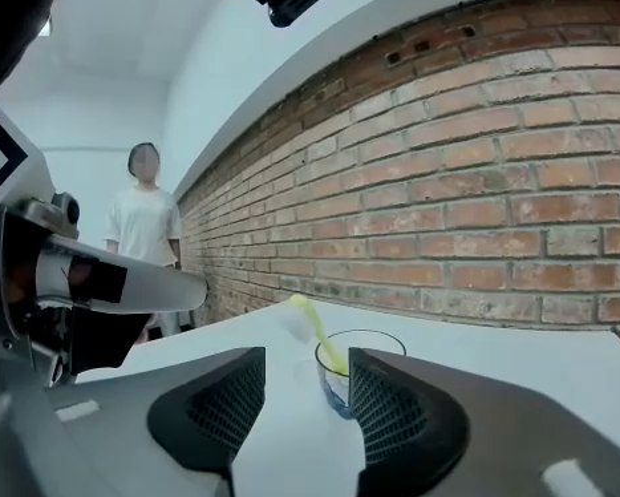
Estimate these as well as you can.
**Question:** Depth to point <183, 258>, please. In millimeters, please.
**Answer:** Estimated at 1860 mm.

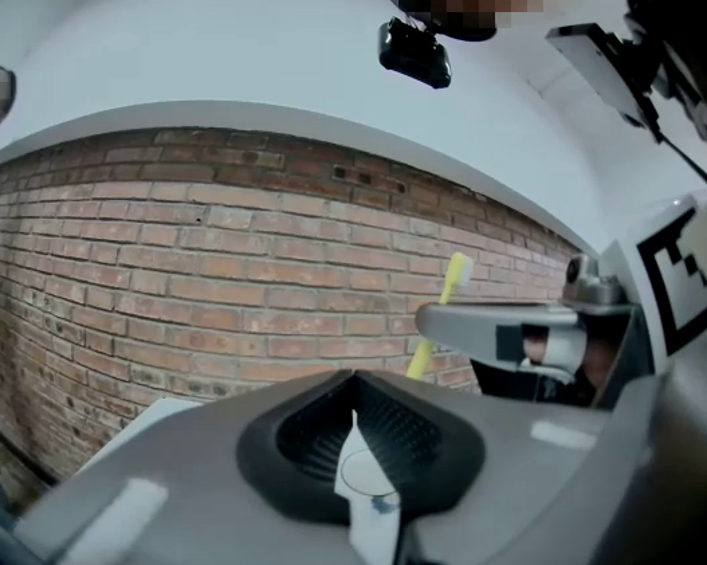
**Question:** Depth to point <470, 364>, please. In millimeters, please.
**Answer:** Estimated at 606 mm.

